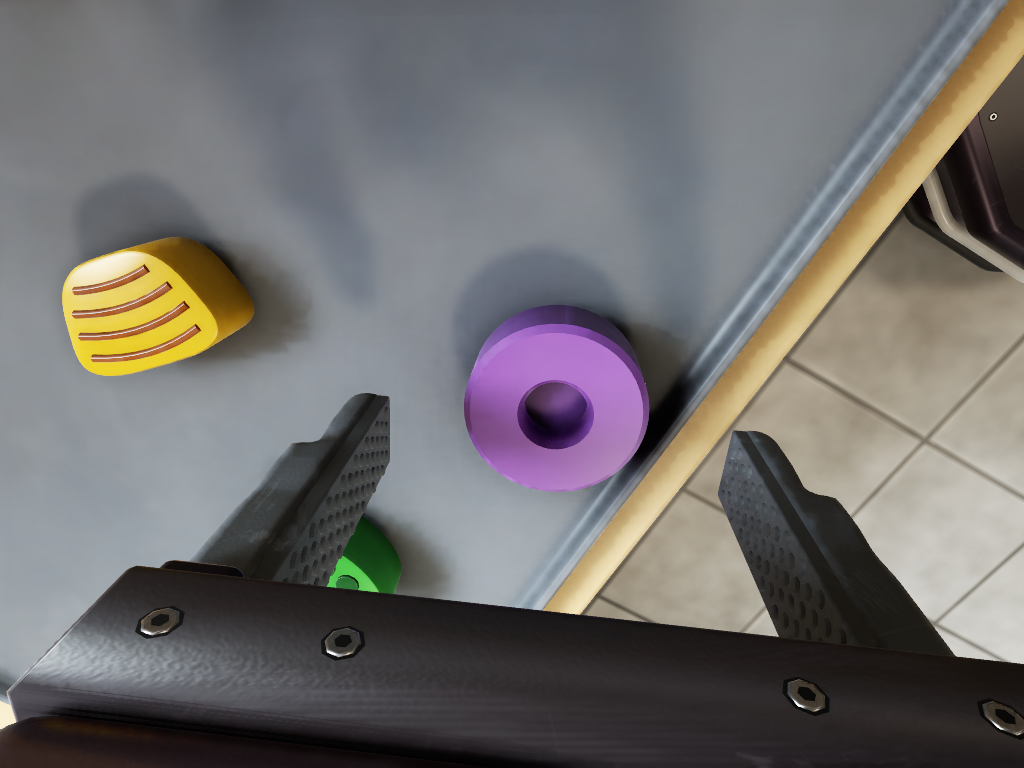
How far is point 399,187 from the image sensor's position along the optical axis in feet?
0.585

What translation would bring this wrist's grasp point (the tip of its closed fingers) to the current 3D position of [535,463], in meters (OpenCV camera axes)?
(-0.005, 0.008, 0.021)

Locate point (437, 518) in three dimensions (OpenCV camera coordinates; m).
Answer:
(-0.027, 0.049, 0.222)

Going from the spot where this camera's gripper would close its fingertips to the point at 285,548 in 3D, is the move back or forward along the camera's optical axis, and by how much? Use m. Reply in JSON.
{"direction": "back", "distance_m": 0.061}

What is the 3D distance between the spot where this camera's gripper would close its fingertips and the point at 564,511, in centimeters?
6.1

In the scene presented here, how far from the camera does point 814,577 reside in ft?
0.348

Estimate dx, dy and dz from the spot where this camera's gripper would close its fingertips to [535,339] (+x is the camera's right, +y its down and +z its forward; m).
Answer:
(-0.005, -0.029, 0.006)

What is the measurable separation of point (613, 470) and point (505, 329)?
0.173 feet

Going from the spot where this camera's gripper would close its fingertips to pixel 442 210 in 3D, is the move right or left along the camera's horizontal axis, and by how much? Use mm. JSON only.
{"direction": "left", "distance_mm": 32}

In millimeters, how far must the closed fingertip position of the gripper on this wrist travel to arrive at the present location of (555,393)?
26

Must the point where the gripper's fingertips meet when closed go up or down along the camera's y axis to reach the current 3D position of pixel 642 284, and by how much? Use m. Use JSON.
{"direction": "up", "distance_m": 0.046}

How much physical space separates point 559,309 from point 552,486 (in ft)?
0.176

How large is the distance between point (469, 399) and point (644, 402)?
5.0cm

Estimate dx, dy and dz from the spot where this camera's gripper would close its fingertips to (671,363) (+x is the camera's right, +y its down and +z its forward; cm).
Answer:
(3.9, -2.3, 3.0)

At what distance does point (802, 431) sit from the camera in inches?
41.10

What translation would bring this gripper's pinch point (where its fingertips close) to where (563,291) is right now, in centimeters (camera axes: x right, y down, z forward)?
(0.4, -4.4, 2.4)

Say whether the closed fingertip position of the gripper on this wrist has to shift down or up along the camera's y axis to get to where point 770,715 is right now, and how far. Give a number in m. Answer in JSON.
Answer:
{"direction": "down", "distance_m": 0.018}

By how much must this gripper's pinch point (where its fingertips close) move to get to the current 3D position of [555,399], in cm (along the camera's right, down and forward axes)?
(0.2, -1.2, 2.3)

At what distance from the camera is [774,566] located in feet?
0.400

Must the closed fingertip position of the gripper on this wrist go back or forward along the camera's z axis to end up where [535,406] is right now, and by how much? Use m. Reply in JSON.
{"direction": "forward", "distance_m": 0.025}
